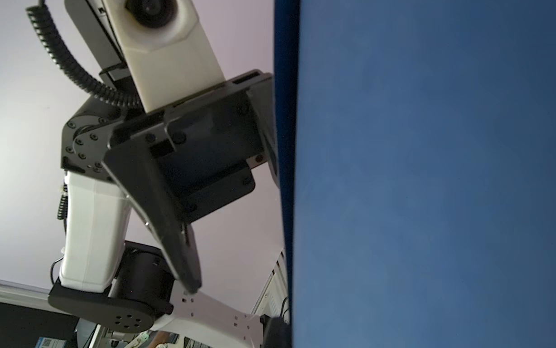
Point (21, 29) is at a depth of 23 inches.
Point (210, 118) is at a depth of 7 inches.
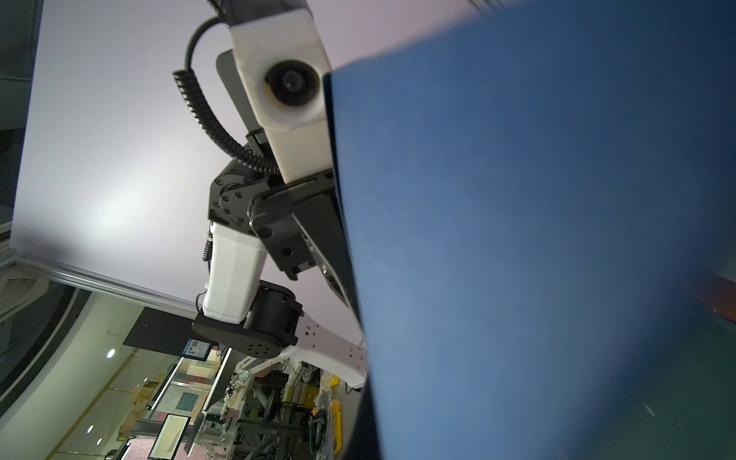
Point (126, 196) is at a depth of 24 inches.
Point (300, 335) is at a depth of 17 inches.
